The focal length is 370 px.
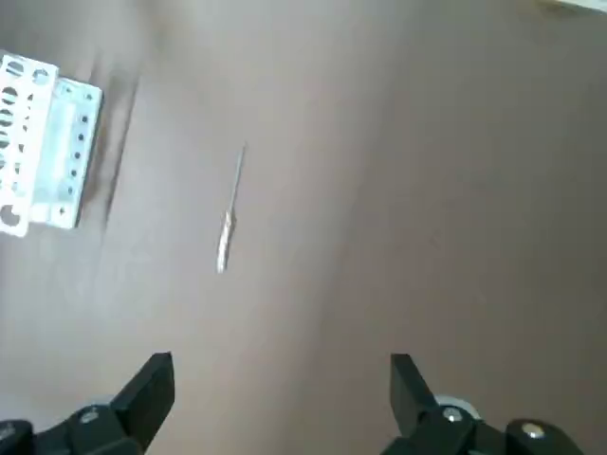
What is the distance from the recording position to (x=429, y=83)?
1.638 feet

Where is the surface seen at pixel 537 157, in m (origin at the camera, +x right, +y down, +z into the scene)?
(0.318, -0.098, 0.499)

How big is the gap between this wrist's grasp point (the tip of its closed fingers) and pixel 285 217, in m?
0.379

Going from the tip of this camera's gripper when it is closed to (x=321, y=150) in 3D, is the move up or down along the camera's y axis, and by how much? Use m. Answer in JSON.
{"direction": "up", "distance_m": 0.165}

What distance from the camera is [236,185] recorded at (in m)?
0.528

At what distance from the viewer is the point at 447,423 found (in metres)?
0.093

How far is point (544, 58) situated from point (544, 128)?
92 mm

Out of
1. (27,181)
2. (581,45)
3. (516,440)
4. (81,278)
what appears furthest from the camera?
(81,278)

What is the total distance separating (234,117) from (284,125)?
0.071 metres

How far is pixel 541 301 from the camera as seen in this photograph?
1.691ft

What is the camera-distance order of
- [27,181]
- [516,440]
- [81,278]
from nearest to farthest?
1. [516,440]
2. [27,181]
3. [81,278]

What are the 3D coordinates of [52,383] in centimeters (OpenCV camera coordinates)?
(-39.7, 24.3, 57.4)

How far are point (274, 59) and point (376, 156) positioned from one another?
0.644 feet

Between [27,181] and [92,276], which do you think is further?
[92,276]

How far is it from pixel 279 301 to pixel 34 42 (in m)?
0.516

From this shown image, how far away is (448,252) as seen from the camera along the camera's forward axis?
0.518 metres

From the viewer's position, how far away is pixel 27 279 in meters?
0.560

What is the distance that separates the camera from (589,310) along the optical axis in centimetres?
51.2

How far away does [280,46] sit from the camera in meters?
0.507

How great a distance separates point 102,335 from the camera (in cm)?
56.1

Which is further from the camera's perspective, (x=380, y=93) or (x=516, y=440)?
(x=380, y=93)

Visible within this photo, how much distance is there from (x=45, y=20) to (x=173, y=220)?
337mm

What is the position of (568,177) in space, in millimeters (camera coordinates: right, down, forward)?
(361, -70, 498)

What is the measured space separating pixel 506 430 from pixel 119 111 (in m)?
0.584

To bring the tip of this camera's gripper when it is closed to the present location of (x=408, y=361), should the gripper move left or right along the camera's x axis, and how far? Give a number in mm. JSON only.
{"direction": "right", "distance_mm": 45}

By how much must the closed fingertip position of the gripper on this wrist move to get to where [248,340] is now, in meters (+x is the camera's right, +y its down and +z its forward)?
(-0.076, 0.112, 0.392)
